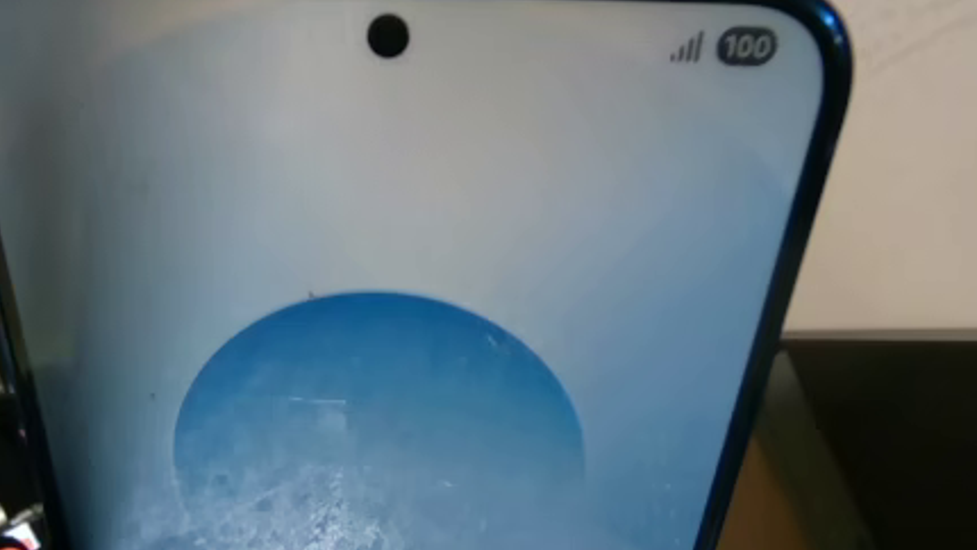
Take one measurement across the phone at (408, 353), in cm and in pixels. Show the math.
Actual span ~ 7.7 cm
Opposite edges: (5, 344), (766, 361)
Apparent span = sqrt((766 - 5)**2 + (361 - 344)**2) = 761 px
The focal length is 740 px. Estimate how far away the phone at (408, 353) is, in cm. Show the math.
Distance = focal length * actual span / apparent span = 740 * 7.7 / 761 = 7.5 cm
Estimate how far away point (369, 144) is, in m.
0.066
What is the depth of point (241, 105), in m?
0.065
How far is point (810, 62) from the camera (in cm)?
6.2
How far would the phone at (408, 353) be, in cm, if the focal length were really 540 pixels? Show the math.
Distance = focal length * actual span / apparent span = 540 * 7.7 / 761 = 5.5 cm
